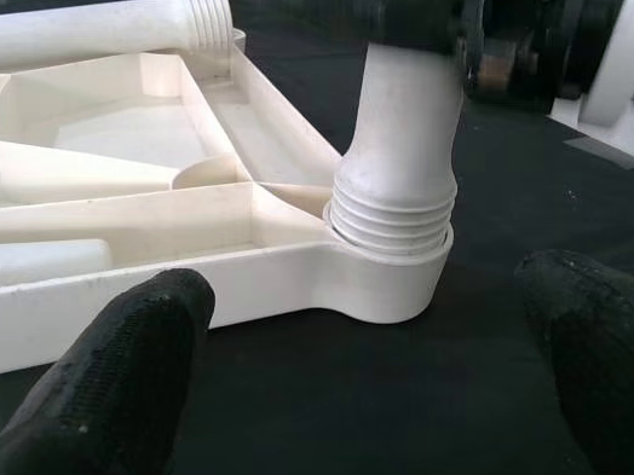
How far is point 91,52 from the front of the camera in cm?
34.0

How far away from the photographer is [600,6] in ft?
0.345

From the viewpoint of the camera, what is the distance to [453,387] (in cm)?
18.3

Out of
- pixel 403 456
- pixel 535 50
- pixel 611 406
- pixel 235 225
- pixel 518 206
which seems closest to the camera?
pixel 611 406

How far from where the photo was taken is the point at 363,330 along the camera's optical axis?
8.15 inches

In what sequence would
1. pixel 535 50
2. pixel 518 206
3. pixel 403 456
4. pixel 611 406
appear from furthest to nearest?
pixel 518 206 > pixel 403 456 > pixel 535 50 > pixel 611 406

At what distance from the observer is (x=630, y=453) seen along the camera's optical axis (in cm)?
6.5

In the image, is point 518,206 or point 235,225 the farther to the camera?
point 518,206

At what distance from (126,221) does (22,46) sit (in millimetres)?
216

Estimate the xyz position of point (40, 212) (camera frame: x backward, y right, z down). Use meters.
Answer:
(-0.180, -0.100, -0.009)

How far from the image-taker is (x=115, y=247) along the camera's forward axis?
0.194 m

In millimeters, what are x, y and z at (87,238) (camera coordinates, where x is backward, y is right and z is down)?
(-188, -86, 0)

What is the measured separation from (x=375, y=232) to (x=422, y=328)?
5.4 cm

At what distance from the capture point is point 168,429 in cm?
7.7

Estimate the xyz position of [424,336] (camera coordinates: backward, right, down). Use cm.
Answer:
(-20.6, 4.5, 4.2)

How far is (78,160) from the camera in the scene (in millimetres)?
204

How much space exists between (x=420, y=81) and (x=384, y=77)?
1.2 centimetres

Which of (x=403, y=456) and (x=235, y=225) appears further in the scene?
(x=235, y=225)

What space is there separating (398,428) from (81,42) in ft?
1.062

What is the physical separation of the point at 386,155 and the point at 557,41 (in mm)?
71

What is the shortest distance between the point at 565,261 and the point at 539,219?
0.233 meters

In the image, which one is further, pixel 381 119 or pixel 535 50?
pixel 381 119

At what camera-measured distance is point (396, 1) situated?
121 millimetres
